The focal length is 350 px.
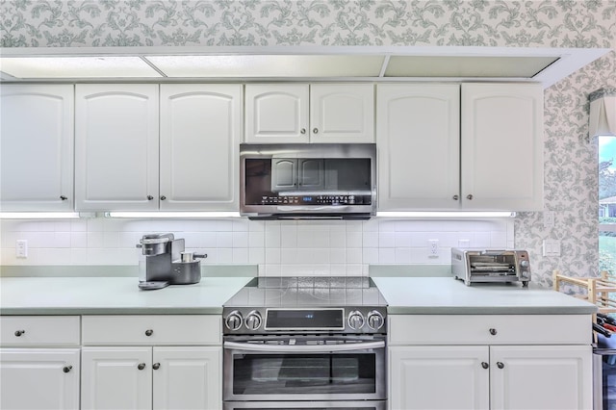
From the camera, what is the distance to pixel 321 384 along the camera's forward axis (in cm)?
165

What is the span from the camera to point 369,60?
1758mm

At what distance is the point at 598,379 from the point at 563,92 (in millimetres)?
1687

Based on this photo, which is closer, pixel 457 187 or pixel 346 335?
pixel 346 335

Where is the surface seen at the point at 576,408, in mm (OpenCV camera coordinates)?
(1245, 945, 1633)

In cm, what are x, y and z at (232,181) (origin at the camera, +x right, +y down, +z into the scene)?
(-43, -13, 198)

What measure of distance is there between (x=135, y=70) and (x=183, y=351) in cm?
145

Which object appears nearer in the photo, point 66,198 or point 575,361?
point 575,361

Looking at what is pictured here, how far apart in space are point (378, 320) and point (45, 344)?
5.09 feet

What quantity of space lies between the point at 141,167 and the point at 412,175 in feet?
4.98

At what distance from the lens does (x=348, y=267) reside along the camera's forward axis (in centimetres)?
230

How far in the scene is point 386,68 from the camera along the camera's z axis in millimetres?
1871

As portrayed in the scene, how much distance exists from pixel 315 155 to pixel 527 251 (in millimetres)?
1492

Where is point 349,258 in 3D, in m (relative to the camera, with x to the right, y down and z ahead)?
(0.27, 0.35, 2.30)

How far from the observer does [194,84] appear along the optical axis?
1983 millimetres

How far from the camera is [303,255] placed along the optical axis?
2.30m

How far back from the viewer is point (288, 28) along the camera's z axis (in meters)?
1.76

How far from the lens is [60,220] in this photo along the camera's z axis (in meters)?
2.30

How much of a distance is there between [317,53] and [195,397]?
1704 millimetres

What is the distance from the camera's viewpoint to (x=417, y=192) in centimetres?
197

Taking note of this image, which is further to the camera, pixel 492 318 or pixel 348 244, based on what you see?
pixel 348 244
